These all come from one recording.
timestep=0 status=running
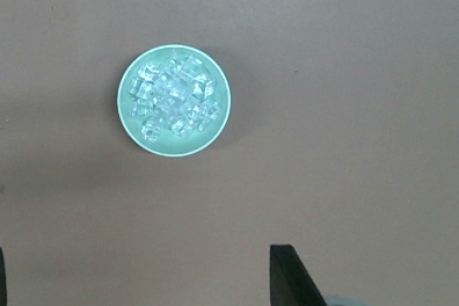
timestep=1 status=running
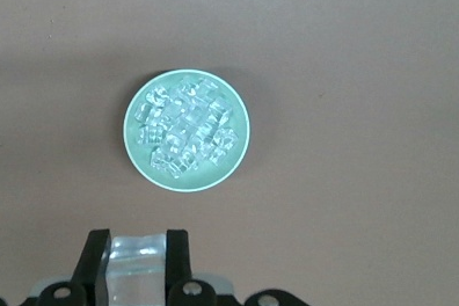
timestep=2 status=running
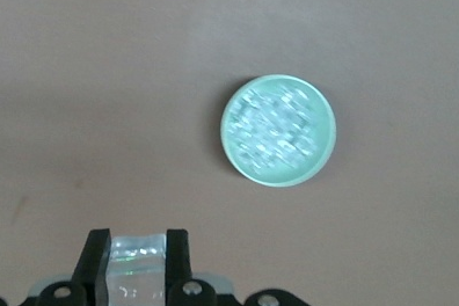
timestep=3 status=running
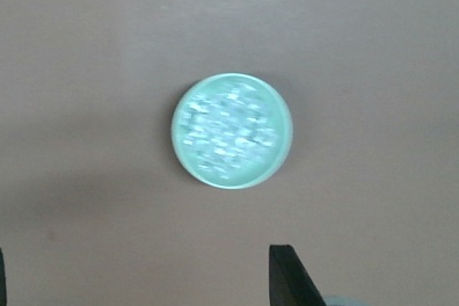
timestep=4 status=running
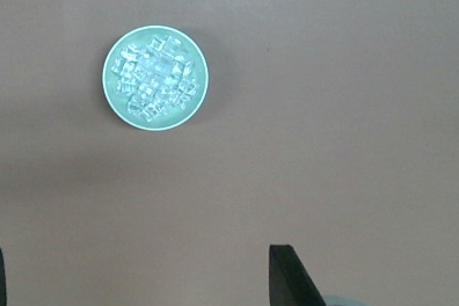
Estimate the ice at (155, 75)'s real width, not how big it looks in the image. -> 0.109 meters
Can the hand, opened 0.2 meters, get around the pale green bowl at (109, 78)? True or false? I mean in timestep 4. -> true
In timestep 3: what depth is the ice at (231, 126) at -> 0.542 meters
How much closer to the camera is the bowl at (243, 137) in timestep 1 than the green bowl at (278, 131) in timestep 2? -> 0.076 meters
